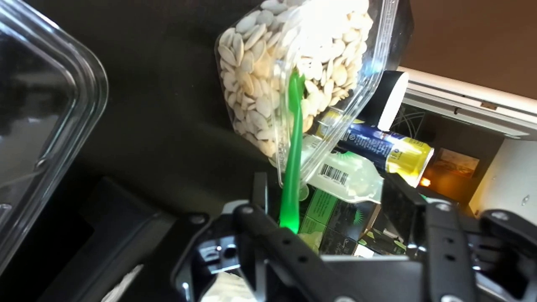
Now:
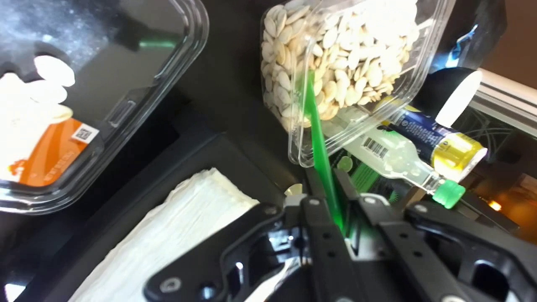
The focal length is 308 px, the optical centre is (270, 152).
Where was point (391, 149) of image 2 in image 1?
[351, 172]
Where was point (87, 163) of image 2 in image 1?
out of view
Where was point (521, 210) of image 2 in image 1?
[446, 180]
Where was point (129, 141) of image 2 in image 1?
[16, 257]
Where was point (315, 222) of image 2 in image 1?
on the gripper
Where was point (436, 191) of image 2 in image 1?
hidden
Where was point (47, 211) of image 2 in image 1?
out of view
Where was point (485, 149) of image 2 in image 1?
[433, 149]
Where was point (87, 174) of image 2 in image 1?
out of view
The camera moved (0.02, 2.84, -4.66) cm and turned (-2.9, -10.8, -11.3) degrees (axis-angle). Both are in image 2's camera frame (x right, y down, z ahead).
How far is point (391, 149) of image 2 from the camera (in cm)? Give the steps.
Match in image 1: (351, 172)
Lens distortion: small
With the camera's turn undone = (351, 172) rotated by (2.9, 10.8, 11.3) degrees = (412, 180)
Shift in y = 180 - 149 = 31 px
Pixels from centre = 180 - 152 = 28 px
Depth = (focal length · move down - pixels from centre · move ahead) / shift = (308 · 2.84 - 28 · (-4.66)) / 31 = (874.72 - (-130.48)) / 31 = 1005.2 / 31 = 32.4 cm
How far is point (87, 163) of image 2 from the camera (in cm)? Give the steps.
Match in image 1: out of view, so can't triangulate
Depth ≈ 20.8 cm
